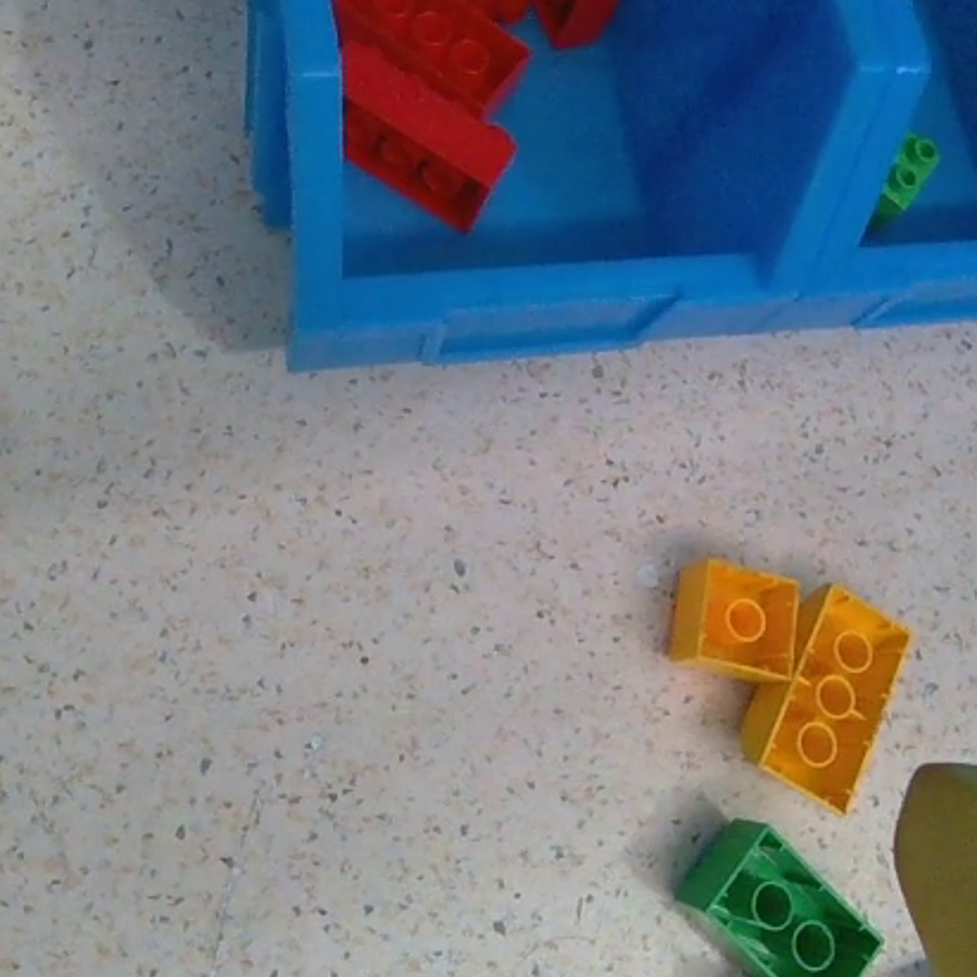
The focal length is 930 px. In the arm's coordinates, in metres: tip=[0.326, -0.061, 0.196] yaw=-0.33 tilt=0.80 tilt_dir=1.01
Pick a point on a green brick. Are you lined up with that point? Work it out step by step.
Green brick: at (778, 923)
Going straight down, the gripper lands at: (293, 777)
Error right in the image: about 0.137 m
Error up in the image: about -0.039 m
Image right, in the arm's axes = (cos(yaw), sin(yaw)) = (cos(-0.33), sin(-0.33)) = (0.946, -0.324)
Image up, in the arm's axes = (-sin(yaw), cos(yaw)) = (0.324, 0.946)
Move = error right * image right + error up * image up = 0.137 * (0.946, -0.324) + (-0.039) * (0.324, 0.946) = (0.117, -0.081) m
Target = tip + move = (0.326, -0.061) + (0.117, -0.081) = (0.443, -0.142) m
Distance to move = sqrt(0.117^2 + (-0.081)^2) = 0.142 m
Lined up (within 0.02 m)? 0.142 >= 0.02, so no
